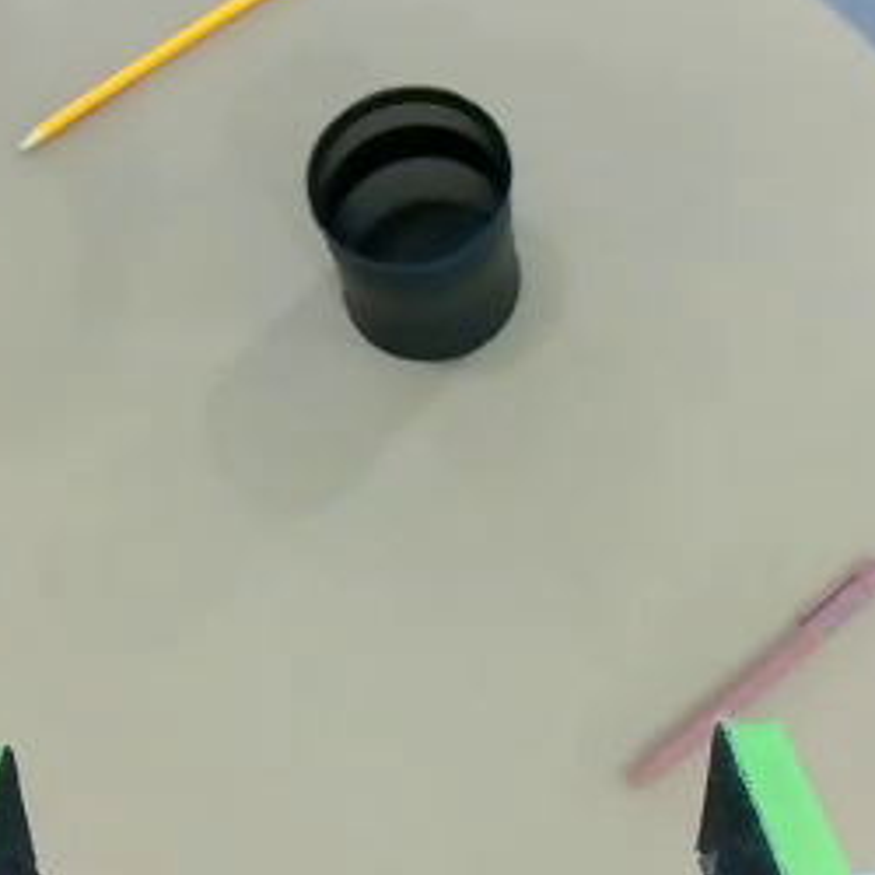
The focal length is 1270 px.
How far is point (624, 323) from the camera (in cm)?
56.1
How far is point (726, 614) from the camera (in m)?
0.511
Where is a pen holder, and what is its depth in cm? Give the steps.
Position in the image: (411, 166)
Endpoints: (401, 88), (424, 357)
Size in pixels = √((424 - 401)² + (357 - 88)²) = 270 px
Physical size ≈ 11.7 cm
Depth = focal length × physical size / size in pixels = 1270 × 11.7 / 270 = 55.0 cm
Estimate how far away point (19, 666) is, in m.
0.553
